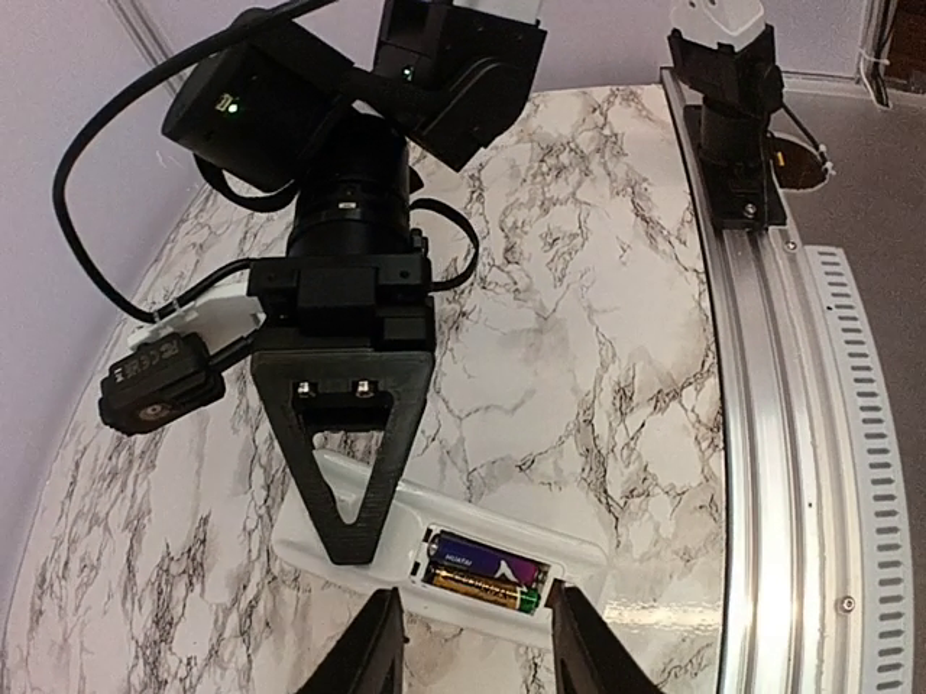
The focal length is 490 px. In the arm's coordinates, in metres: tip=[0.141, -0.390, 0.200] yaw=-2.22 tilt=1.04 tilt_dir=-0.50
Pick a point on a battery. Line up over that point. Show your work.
Battery: at (502, 593)
Going straight down, the gripper lands at: (539, 628)
Offset right in the image ≈ -0.012 m
Offset up in the image ≈ 0.014 m
Image right, in the arm's axes = (cos(yaw), sin(yaw)) = (cos(-2.22), sin(-2.22)) = (-0.605, -0.797)
Image up, in the arm's axes = (-sin(yaw), cos(yaw)) = (0.797, -0.605)
Move = offset right * image right + offset up * image up = -0.012 * (-0.605, -0.797) + 0.014 * (0.797, -0.605) = (0.018, 0.001) m
New position = tip + move = (0.141, -0.390) + (0.018, 0.001) = (0.159, -0.389) m
Distance to move = sqrt(0.018^2 + 0.001^2) = 0.018 m
Lined up already (within 0.02 m)? 0.018 < 0.02, so yes
